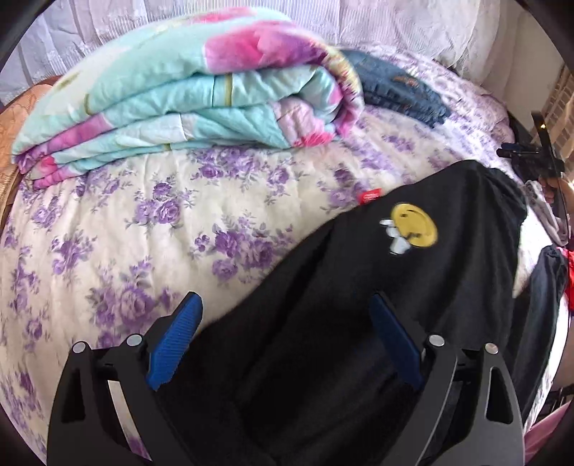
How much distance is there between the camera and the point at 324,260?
12.5cm

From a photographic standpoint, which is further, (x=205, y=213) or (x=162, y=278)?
(x=205, y=213)

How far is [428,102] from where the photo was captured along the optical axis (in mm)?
304

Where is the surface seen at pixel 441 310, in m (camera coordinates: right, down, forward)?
(0.113, 0.054, 0.124)

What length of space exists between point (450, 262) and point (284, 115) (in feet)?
0.621

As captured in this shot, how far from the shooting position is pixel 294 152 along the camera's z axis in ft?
0.656

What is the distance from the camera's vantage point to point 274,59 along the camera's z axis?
0.456 feet

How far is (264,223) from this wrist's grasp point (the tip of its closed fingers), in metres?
0.052

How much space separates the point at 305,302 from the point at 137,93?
0.213 meters

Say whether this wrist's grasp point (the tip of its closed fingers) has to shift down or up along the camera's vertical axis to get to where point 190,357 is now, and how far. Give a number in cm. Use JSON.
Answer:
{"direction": "down", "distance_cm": 3.2}

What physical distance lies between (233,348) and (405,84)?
1.615 feet

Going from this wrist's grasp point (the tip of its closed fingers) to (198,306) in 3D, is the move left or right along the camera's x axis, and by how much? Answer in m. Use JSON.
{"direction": "left", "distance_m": 0.046}

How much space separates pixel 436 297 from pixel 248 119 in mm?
208

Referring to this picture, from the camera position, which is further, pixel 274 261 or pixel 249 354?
pixel 274 261

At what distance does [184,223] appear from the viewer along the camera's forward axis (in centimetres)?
14.4

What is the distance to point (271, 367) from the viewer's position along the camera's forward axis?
0.099 m

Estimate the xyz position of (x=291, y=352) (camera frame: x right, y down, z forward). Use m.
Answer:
(0.003, 0.061, 0.103)

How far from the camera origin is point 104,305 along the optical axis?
10.3 cm

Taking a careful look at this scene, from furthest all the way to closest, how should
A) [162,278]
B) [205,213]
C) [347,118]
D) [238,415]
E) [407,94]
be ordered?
[407,94]
[347,118]
[205,213]
[162,278]
[238,415]

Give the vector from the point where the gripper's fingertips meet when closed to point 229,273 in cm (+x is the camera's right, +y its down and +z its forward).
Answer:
(-3.4, -1.1, 0.2)

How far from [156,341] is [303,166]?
0.172 m

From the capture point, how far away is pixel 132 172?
160 mm

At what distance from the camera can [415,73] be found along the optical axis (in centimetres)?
39.0

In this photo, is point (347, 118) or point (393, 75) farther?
point (393, 75)

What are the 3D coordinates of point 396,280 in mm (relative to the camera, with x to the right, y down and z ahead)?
(72, 30, 129)

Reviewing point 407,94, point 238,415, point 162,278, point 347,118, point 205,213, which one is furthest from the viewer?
point 407,94

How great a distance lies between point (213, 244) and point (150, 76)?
153mm
